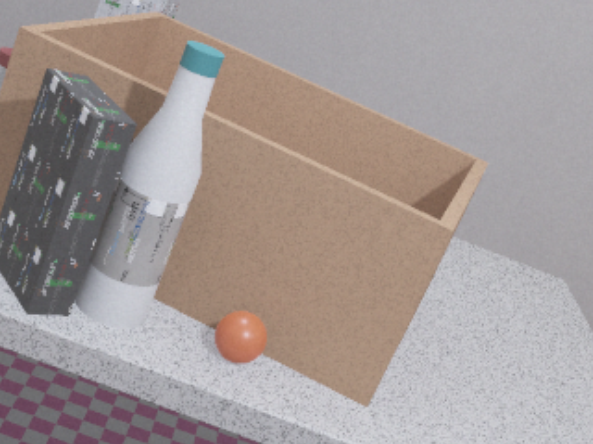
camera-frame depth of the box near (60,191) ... 76.5 cm.
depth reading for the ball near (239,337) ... 82.6 cm.
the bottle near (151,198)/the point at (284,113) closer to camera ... The bottle near (151,198).
